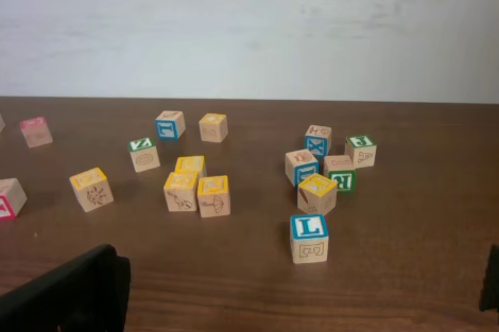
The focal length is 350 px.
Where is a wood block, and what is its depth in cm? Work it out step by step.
Position in the image: (182, 181)
Endpoints: (180, 173), (180, 210)
Span in the image = 210 - 173 = 37 px
True span ≈ 3.9 cm
Distance from the camera = focal length * true span / span in the image = 350 * 3.9 / 37 = 36.9 cm
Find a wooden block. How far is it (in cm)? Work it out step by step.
Position in the image: (90, 184)
Endpoints: (85, 172), (98, 207)
Span in the image = sqrt((98 - 85)^2 + (207 - 172)^2) = 37 px
True span ≈ 4.0 cm
Distance from the camera = focal length * true span / span in the image = 350 * 4.0 / 37 = 37.8 cm
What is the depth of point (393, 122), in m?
0.555
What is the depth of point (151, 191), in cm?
39.8
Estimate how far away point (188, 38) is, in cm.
58.4
